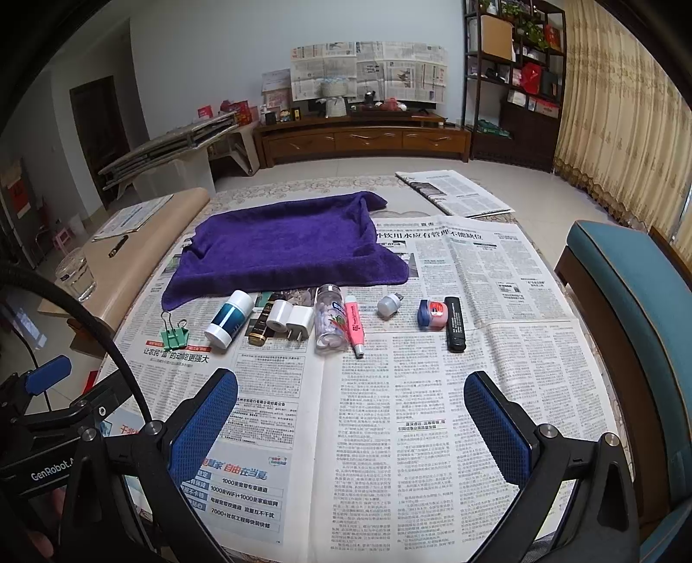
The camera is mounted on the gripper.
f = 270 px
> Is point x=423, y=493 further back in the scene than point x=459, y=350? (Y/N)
N
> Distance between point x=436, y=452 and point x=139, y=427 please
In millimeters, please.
348
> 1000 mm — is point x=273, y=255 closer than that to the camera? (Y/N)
Y
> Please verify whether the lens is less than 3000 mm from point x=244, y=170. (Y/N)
Y
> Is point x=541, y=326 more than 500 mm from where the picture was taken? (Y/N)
N
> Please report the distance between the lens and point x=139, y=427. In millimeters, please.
224
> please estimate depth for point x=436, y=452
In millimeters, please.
213
